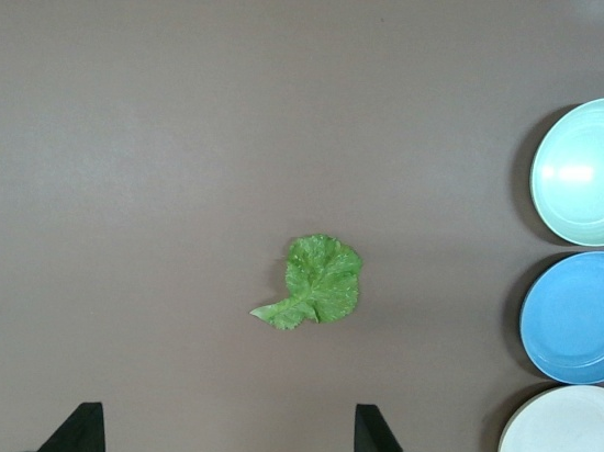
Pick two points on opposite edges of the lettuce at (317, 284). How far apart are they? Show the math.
Real size ~ 14.3 cm
Endpoints: (292, 328), (342, 243)
Size in the image = sqrt((342 - 292)**2 + (328 - 243)**2) = 99 px
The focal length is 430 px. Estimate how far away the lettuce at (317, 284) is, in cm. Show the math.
Depth = focal length * real size / size in the image = 430 * 14.3 / 99 = 62.1 cm
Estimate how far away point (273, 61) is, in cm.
57.3
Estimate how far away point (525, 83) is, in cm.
58.2
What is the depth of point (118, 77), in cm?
57.3
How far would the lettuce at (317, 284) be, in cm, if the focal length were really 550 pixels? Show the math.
Depth = focal length * real size / size in the image = 550 * 14.3 / 99 = 79.4 cm
